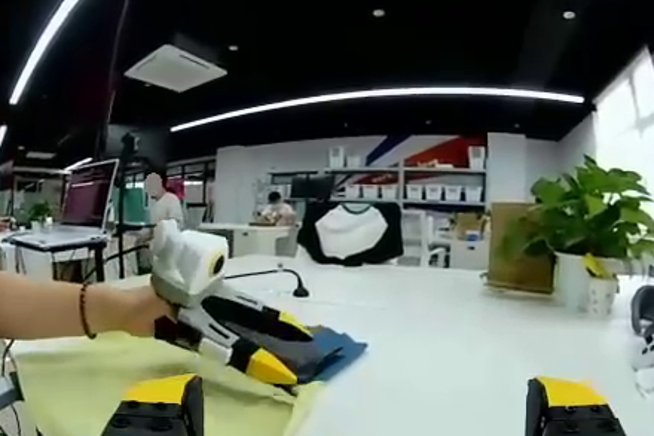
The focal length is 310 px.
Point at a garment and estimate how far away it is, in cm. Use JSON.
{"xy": [350, 234], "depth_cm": 136.7}
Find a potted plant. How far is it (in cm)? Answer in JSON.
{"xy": [587, 212], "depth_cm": 55.9}
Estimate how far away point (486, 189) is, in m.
4.905
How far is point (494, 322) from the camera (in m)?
0.560
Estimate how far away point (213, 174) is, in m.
6.007
